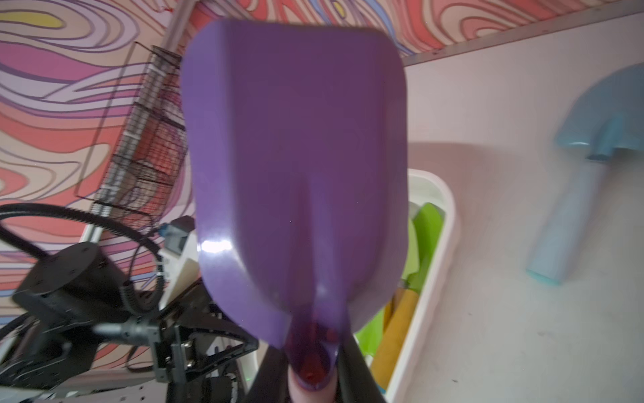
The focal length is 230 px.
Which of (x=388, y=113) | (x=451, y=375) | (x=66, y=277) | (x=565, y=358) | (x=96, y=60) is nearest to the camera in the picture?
(x=388, y=113)

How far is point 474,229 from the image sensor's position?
0.267 m

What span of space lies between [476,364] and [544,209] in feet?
0.526

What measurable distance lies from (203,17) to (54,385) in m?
0.667

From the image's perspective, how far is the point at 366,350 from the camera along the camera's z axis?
29.9 cm

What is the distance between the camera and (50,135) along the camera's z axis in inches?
18.61

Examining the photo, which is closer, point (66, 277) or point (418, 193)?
point (66, 277)

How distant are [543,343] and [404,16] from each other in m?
0.445

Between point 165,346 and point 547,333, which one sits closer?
point 547,333

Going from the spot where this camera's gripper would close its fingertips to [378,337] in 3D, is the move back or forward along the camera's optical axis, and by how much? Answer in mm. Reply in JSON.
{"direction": "forward", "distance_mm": 184}

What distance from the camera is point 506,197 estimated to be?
0.255 meters

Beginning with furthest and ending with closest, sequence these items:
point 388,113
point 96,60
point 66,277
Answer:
point 96,60 > point 66,277 > point 388,113

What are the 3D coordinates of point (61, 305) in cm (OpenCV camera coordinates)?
(-24.2, 9.3, 21.6)

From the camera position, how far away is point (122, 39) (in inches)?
19.13

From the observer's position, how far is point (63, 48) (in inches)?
17.66

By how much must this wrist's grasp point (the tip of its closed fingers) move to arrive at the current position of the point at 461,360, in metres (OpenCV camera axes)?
(0.156, 0.105, 0.142)

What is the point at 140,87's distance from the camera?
51.4 cm

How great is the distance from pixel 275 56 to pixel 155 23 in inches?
25.82

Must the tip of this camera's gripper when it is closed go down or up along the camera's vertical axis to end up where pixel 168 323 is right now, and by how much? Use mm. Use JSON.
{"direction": "down", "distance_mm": 66}

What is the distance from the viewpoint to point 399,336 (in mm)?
250

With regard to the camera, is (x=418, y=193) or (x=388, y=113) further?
(x=418, y=193)

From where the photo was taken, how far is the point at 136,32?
0.494 m

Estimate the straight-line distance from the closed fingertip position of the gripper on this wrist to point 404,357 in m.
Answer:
0.172

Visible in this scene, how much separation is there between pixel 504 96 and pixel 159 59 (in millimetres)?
660

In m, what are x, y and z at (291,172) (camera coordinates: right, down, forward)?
(-0.006, -0.007, 0.060)

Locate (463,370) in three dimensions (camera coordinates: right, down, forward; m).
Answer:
(0.156, 0.163, 0.233)

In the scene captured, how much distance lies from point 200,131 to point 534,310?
0.302 m
